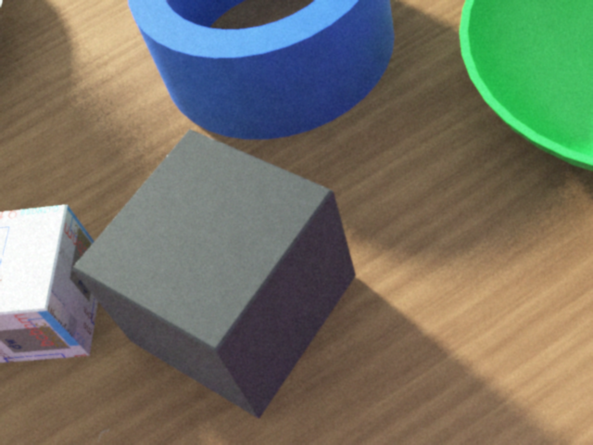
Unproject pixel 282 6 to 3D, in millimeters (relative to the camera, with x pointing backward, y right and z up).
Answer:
(-388, -7, 101)

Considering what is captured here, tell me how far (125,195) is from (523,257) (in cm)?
16.0

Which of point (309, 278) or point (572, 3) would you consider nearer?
point (309, 278)

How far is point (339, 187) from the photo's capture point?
0.32 m

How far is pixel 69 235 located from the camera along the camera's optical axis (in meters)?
0.30

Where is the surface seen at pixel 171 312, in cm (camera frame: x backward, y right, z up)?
(-24.3, -3.6, -2.6)

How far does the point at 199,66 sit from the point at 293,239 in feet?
0.32

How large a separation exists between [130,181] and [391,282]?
0.395ft

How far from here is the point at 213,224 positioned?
258 millimetres

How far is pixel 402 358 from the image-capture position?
0.918 ft

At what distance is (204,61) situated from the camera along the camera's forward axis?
1.022 ft

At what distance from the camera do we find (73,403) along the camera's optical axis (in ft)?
0.96

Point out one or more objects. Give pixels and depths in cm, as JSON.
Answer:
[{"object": "box", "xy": [222, 268], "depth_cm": 24.8}]

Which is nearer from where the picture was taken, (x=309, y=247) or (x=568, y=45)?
(x=309, y=247)

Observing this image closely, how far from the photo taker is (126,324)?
0.28 metres

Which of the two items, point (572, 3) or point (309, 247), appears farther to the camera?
point (572, 3)

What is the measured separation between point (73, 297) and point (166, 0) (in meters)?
0.13

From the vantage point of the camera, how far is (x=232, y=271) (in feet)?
0.81
